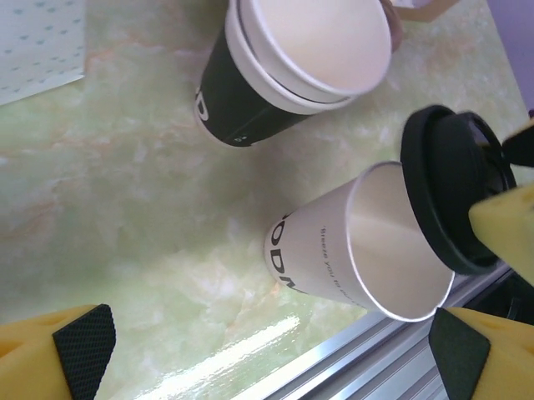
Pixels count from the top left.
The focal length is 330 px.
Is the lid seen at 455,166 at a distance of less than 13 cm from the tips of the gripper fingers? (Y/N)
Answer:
Y
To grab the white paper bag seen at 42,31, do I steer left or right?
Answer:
Left, that's it.
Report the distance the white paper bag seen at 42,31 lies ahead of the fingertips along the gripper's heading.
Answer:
10.4 cm along the approach axis.
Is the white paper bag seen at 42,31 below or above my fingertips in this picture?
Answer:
The white paper bag seen at 42,31 appears above the fingertips in the picture.
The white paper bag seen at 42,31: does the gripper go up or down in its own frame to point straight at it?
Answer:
It's up in the gripper's frame.
